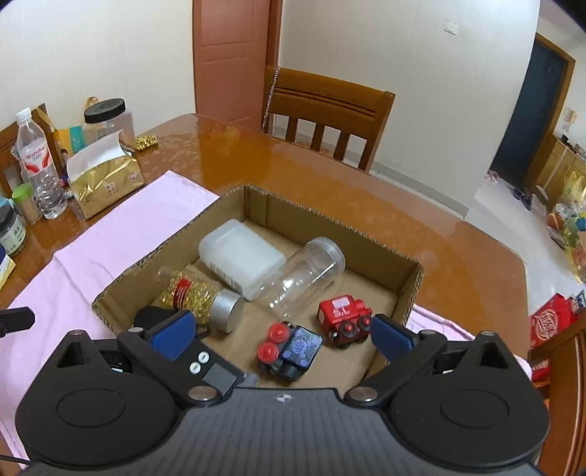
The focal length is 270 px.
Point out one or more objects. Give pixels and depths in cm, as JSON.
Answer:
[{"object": "blue toy train", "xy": [289, 348], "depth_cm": 23.4}, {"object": "red train", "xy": [342, 317], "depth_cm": 26.3}, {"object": "cardboard box", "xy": [410, 289], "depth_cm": 26.8}]

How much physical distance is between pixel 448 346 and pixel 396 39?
1976mm

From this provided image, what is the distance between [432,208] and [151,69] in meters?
1.376

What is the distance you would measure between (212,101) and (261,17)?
2.596 ft

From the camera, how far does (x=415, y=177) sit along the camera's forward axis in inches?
73.64

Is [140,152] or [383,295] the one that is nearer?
[383,295]

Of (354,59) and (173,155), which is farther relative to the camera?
(354,59)

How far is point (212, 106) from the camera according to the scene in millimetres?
1607

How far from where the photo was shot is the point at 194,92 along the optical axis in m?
1.350

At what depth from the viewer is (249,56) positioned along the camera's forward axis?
5.319 feet

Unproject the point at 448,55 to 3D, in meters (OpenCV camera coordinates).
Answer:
(1.046, -1.242, 1.146)

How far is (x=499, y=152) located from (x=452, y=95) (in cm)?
200.2

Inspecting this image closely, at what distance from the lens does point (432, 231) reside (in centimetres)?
43.2

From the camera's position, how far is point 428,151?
167.2cm

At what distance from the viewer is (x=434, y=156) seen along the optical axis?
1.671 meters

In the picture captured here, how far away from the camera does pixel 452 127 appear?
1.451 metres

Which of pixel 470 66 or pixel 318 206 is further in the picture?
pixel 470 66

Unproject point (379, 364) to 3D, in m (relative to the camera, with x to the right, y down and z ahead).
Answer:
(0.084, 0.098, 0.211)
